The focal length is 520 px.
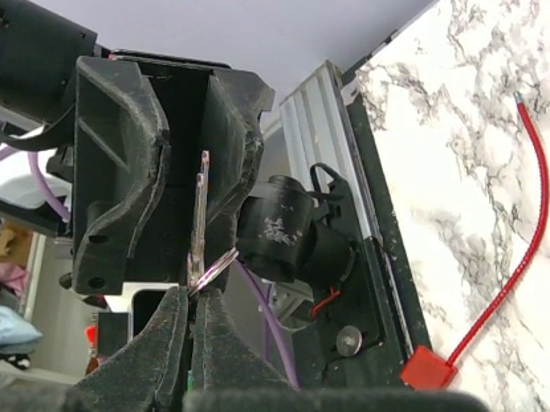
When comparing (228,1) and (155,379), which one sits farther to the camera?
(228,1)

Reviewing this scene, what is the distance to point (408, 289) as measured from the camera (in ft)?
1.624

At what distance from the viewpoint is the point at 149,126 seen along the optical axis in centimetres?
13.0

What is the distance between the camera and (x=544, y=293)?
0.400 meters

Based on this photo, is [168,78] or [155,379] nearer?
[155,379]

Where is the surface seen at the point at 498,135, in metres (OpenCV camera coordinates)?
(0.195, -0.061, 0.480)

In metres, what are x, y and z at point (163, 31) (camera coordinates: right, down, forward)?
(-0.140, -0.219, 0.649)

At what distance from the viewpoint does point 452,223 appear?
0.481 meters

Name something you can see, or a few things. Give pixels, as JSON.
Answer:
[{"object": "ring", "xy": [200, 219]}, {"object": "thin red cord", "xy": [545, 202]}]

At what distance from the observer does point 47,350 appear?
2037 millimetres

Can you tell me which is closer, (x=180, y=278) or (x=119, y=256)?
(x=119, y=256)

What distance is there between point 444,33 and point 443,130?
0.120m

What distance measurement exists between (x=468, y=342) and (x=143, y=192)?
353 mm

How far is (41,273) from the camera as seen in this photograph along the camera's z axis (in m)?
2.185

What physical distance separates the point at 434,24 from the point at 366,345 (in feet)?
1.162

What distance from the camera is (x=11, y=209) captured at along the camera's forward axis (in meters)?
0.506

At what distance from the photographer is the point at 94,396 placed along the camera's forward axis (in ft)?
0.225

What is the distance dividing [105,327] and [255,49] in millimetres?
510
